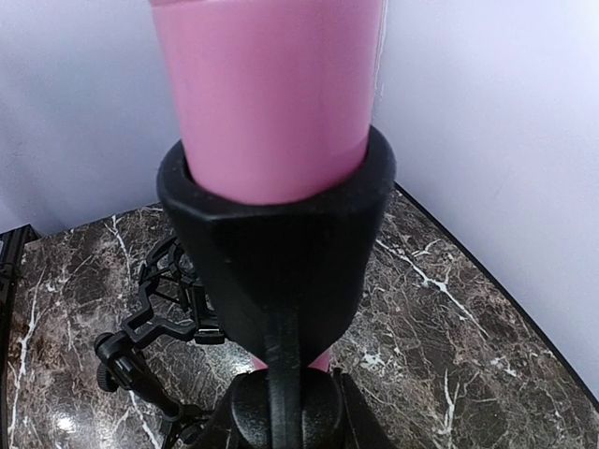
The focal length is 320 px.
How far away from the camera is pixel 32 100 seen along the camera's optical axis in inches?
14.28

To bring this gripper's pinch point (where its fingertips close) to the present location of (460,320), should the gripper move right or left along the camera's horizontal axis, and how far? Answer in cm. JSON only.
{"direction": "right", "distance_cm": 22.8}

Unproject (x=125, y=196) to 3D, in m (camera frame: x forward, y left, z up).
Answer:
(0.553, 0.313, 0.054)

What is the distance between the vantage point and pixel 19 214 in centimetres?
46.0

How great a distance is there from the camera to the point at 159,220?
1.671 feet

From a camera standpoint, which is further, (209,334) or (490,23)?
(490,23)

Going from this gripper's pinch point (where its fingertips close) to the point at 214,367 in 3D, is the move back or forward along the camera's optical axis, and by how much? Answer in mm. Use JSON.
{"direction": "forward", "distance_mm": 238}

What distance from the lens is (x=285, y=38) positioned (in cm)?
3.4

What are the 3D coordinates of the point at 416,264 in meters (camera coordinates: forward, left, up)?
(0.455, -0.188, -0.058)

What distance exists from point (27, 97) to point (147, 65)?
0.206 m

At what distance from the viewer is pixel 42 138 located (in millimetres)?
408

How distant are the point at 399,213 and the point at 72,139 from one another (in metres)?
0.576

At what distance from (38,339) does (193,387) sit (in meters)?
0.237

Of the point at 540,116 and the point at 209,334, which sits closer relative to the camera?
the point at 209,334

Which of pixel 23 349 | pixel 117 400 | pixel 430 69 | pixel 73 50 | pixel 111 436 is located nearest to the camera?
pixel 111 436

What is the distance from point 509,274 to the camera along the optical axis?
16.68 inches

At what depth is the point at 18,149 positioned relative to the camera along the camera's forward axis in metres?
0.394

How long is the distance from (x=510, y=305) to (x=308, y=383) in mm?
474

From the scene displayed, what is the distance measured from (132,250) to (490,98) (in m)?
0.584

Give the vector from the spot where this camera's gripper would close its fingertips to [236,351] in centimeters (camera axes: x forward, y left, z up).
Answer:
(25.5, 6.3, -9.3)

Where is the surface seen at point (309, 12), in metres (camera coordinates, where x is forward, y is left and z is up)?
(0.035, -0.002, 0.027)

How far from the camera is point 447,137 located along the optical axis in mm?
478

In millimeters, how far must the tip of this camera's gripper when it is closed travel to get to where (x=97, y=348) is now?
117

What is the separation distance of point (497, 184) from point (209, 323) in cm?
44.4

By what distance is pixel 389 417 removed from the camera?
291 millimetres

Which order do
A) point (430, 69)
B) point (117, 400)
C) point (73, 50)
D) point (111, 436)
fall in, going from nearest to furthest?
point (111, 436) < point (117, 400) < point (73, 50) < point (430, 69)

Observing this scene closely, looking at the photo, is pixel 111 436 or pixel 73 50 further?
pixel 73 50
